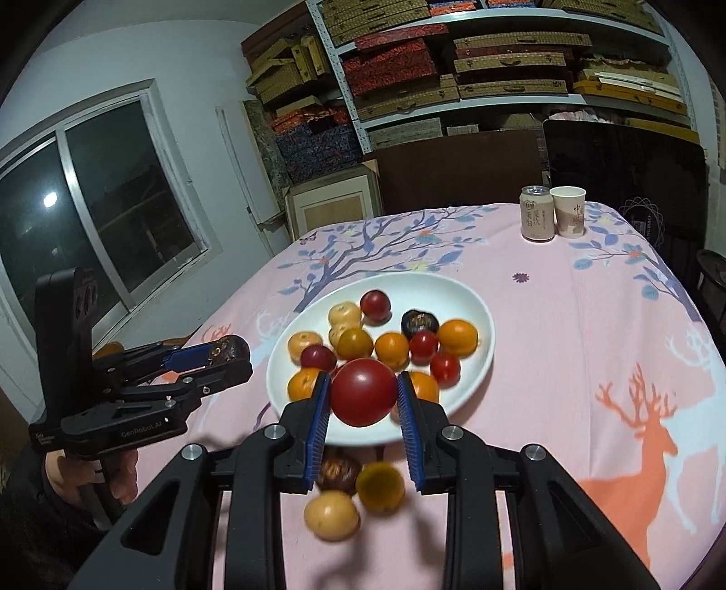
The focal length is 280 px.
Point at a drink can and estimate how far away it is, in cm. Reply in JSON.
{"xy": [537, 213], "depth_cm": 39.2}
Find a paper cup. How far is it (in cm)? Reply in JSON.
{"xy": [570, 211], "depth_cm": 36.7}
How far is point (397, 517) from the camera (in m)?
0.170
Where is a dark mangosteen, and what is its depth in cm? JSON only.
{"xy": [338, 472], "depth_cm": 19.8}
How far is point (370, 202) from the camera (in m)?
1.399
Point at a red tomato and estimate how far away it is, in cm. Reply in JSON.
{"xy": [363, 390], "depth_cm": 10.7}
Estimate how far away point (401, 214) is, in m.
0.711
